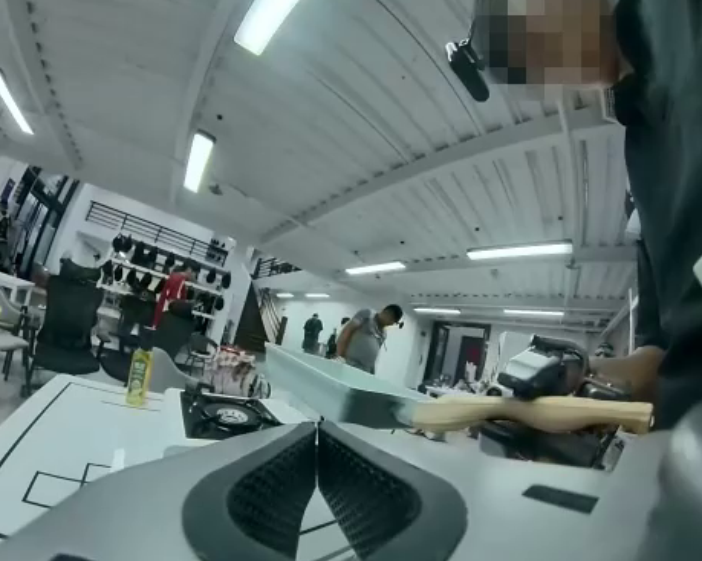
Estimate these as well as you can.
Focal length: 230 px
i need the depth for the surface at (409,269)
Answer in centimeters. approx. 419.0 cm
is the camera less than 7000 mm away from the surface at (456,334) yes
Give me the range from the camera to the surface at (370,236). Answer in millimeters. approx. 3602 mm
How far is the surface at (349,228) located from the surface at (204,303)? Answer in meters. approx. 2.597 m
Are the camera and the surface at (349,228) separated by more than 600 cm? no
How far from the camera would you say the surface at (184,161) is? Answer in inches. approx. 83.0 in
